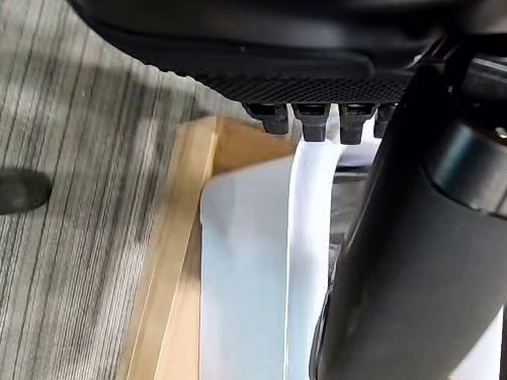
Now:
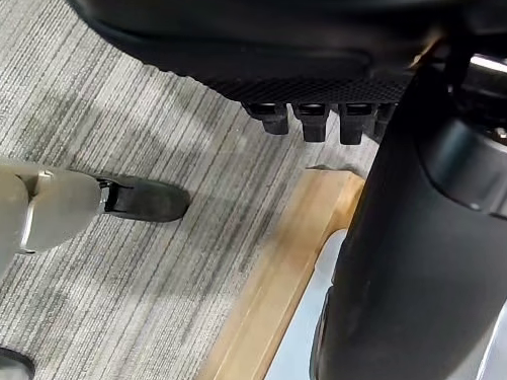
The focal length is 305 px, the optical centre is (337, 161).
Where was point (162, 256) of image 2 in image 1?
[37, 248]
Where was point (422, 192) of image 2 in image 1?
on the gripper
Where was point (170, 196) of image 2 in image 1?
[23, 182]
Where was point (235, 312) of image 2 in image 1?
[143, 279]
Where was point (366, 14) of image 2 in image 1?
on the gripper
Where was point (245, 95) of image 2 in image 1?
on the gripper
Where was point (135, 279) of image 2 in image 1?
[14, 277]
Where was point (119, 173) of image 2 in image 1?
out of view
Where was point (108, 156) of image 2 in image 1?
out of view
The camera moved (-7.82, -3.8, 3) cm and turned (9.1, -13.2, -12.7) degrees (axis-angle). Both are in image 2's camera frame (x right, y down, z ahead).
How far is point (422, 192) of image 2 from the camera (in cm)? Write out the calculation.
Match in image 1: it moves with the camera, so can't triangulate
Depth by eye ≈ 6.5 cm
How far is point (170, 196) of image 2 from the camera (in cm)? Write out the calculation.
Match in image 1: (23, 182)
Lens distortion: too large to triangulate
Depth by eye ≈ 48.8 cm
